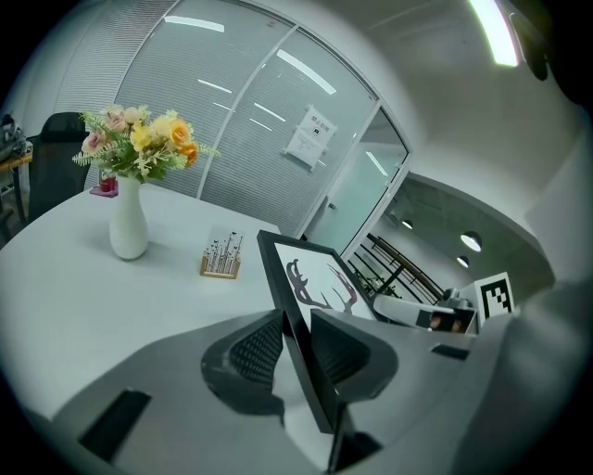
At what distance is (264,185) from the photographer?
1.21 m

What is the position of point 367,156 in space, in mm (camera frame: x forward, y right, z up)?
(2081, 1252, 1439)

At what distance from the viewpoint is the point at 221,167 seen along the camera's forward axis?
3.294 feet

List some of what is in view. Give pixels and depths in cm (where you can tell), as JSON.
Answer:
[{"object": "glass wall", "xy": [233, 120]}, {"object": "paper notice", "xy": [311, 136], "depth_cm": 108.8}]

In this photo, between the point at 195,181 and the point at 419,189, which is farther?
the point at 419,189

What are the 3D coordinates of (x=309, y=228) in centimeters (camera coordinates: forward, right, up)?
(290.8, 29.4, 20.3)

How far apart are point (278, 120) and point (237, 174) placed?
57.5 cm

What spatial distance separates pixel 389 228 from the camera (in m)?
4.52

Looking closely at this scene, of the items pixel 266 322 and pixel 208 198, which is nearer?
pixel 266 322

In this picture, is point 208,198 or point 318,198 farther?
point 318,198

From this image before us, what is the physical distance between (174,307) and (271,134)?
126.9 centimetres

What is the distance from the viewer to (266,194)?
4.155 ft

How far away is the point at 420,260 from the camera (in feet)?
11.39

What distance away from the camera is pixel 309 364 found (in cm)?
9.0

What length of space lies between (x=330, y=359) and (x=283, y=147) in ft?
4.38

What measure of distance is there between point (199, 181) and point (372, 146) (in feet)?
8.73

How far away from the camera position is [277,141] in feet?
3.40

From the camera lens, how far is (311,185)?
4.470 ft
